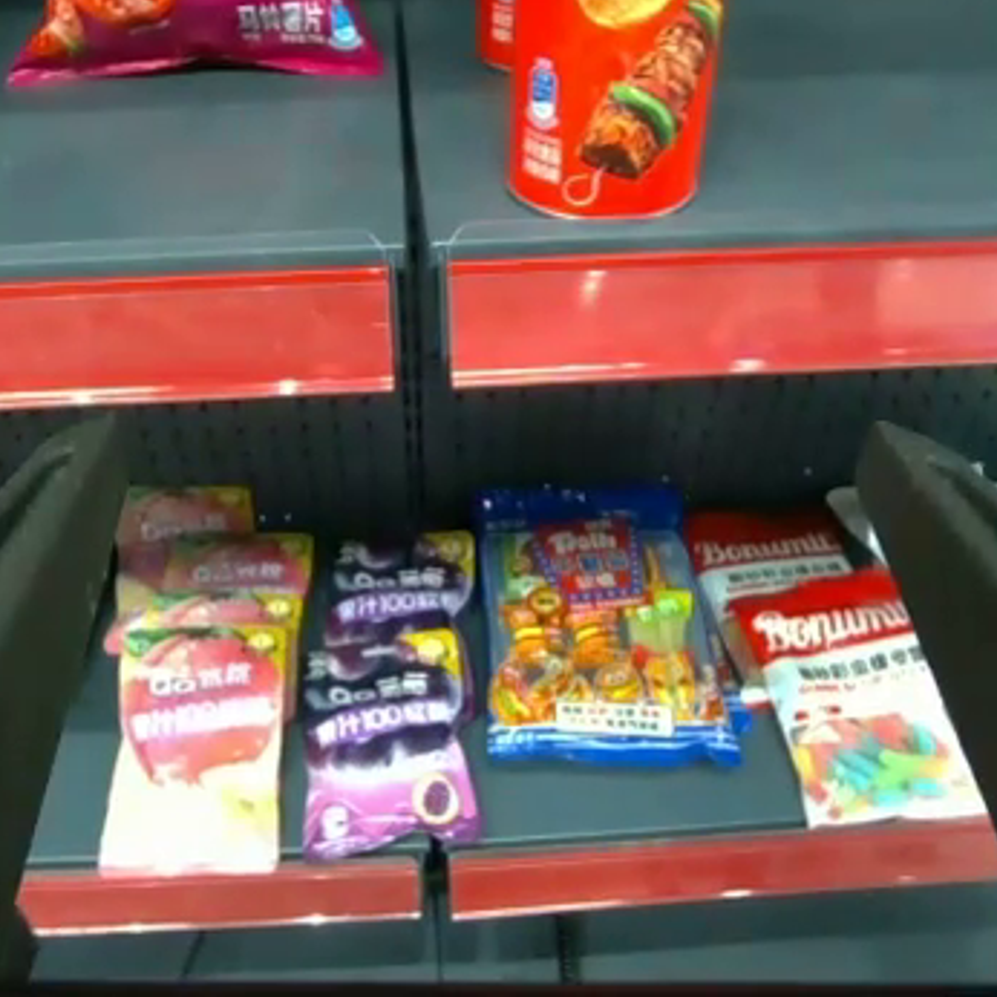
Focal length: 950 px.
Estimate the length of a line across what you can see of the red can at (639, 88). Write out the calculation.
Actual size ~ 6.2 cm
Opposite edges: (511, 81), (710, 92)
Apparent size = sqrt((710 - 511)**2 + (92 - 81)**2) = 199 px
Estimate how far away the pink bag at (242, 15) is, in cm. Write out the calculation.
Actual size ~ 13.8 cm
Opposite edges: (45, 22), (356, 12)
Apparent size = sqrt((356 - 45)**2 + (22 - 12)**2) = 311 px
Distance = focal length * actual size / apparent size = 950 * 13.8 / 311 = 42.2 cm
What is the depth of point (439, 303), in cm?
30.1
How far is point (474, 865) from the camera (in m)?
0.582
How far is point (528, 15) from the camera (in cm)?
29.0
